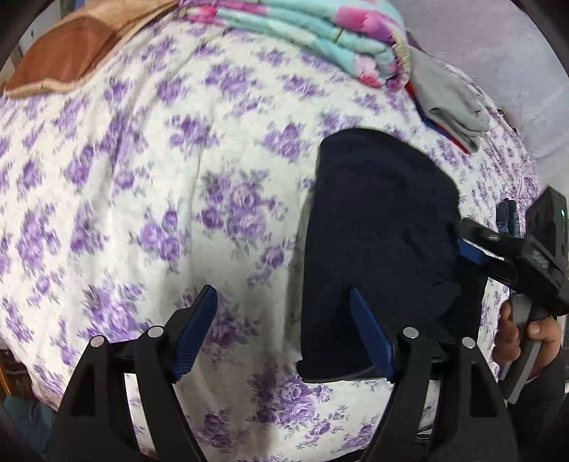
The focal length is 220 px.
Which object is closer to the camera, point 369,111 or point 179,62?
point 179,62

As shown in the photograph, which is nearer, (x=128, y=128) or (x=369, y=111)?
(x=128, y=128)

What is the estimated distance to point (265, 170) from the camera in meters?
0.20

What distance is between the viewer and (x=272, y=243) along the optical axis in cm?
18.3

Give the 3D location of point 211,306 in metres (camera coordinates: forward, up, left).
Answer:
(0.108, -0.038, 0.038)

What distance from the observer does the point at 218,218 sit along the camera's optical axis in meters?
0.17

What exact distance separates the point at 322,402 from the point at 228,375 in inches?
3.54

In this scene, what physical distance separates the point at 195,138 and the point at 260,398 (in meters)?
0.24

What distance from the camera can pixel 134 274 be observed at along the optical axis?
0.14 m

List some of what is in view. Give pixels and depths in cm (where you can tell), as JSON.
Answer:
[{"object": "grey folded garment", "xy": [448, 99]}, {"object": "dark navy pants", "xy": [377, 241]}, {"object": "folded teal floral quilt", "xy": [312, 38]}, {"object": "bed", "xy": [149, 198], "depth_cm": 15.9}, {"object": "brown pillow", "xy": [71, 53]}]

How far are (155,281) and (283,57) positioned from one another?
33.6cm

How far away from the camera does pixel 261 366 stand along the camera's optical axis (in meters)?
0.15

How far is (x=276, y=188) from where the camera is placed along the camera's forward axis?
0.20m

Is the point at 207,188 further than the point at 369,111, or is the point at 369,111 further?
the point at 369,111

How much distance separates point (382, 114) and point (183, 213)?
30.4 cm

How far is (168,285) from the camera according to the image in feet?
0.49

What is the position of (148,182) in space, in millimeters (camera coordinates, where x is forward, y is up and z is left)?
(161, 46, 117)

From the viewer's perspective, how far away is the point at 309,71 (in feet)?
0.84
